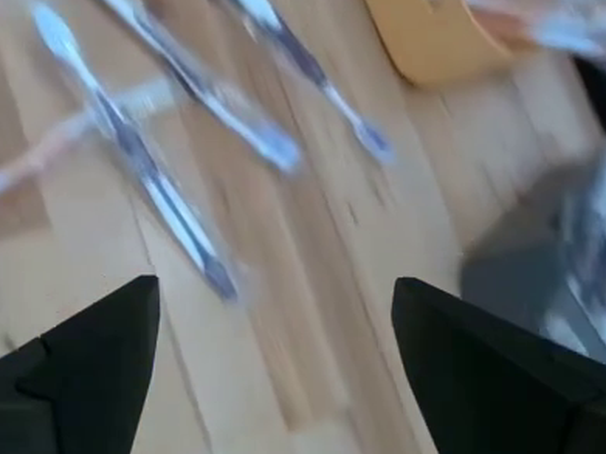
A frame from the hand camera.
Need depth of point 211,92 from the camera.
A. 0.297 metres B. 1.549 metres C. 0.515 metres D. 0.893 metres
A. 0.297 metres
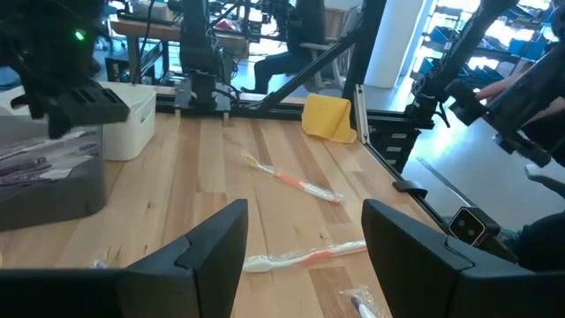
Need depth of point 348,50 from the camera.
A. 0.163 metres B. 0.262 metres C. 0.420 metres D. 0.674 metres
D. 0.674 metres
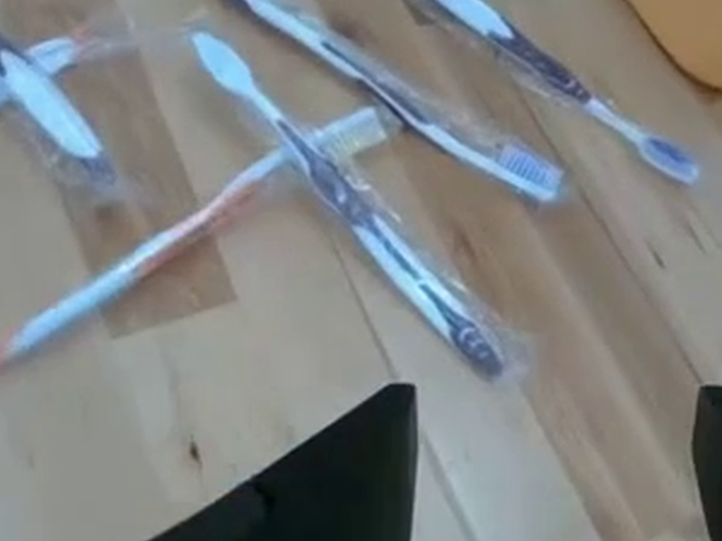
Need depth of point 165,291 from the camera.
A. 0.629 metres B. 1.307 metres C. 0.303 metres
C. 0.303 metres
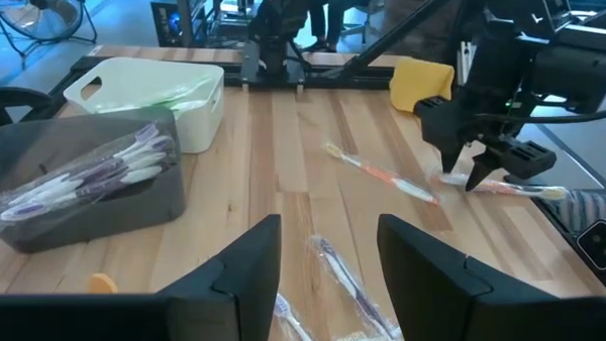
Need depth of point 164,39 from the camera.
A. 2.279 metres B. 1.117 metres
A. 2.279 metres
